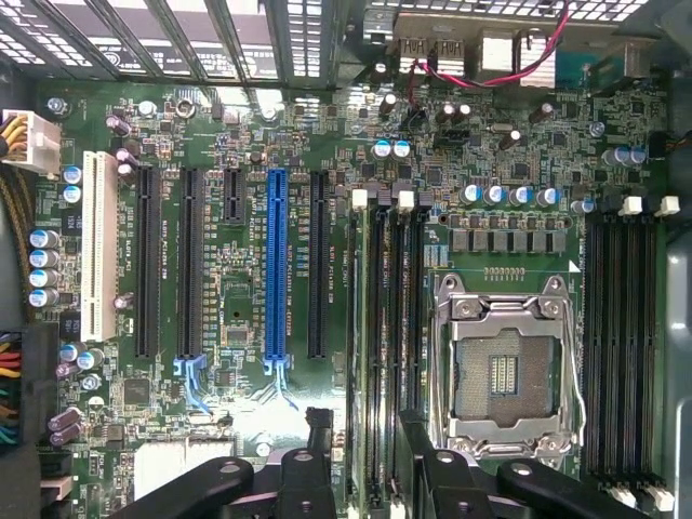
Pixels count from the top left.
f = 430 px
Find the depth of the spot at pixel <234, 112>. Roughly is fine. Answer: It's 21 centimetres away.
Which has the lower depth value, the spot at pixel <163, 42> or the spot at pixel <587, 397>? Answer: The spot at pixel <163, 42>.
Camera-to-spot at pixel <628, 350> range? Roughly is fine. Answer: About 22 centimetres from the camera.
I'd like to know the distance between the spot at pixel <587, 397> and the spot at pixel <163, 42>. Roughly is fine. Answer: approx 26 centimetres
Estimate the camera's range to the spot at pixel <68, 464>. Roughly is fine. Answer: About 20 centimetres.
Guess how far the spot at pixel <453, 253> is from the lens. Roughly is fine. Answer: Maybe 22 centimetres.
